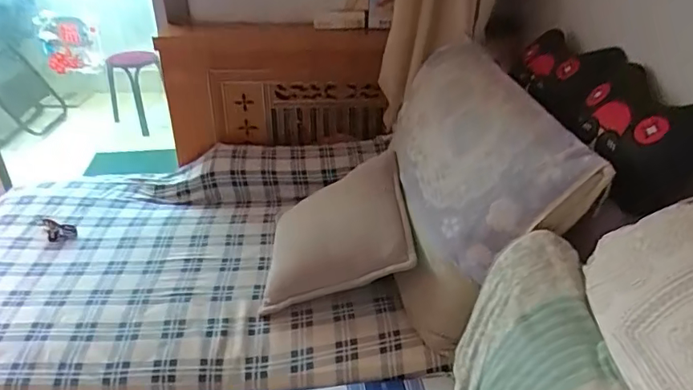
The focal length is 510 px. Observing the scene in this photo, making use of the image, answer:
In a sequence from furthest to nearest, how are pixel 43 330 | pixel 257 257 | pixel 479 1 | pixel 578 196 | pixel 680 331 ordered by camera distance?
pixel 479 1, pixel 257 257, pixel 43 330, pixel 578 196, pixel 680 331

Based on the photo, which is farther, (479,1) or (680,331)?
(479,1)

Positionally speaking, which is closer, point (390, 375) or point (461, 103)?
point (390, 375)

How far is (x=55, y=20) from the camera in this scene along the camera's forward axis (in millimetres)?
1848

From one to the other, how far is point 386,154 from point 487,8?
67.8 centimetres

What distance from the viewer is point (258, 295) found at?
1.335 meters

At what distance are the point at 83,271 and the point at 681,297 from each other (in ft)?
4.537

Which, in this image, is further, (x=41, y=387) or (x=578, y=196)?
(x=41, y=387)

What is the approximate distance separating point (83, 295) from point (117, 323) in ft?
0.523

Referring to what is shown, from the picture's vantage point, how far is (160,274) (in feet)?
4.646

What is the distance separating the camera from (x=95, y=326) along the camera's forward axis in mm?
1251

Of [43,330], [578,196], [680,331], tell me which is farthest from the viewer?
[43,330]

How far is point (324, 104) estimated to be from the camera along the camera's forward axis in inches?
71.70

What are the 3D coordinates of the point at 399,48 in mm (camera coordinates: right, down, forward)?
(202, -562, 1964)

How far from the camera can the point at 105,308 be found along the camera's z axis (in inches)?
51.66

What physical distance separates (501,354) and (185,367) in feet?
2.355

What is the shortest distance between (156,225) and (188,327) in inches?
18.12

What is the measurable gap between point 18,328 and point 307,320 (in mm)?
694

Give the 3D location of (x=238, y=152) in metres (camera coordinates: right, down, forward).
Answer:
(-0.379, -0.148, 1.794)

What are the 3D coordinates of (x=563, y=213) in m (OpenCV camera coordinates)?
(0.402, 0.035, 0.948)

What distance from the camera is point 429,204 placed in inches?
46.40

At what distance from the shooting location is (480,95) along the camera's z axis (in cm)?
127.4

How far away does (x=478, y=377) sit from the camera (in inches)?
36.70
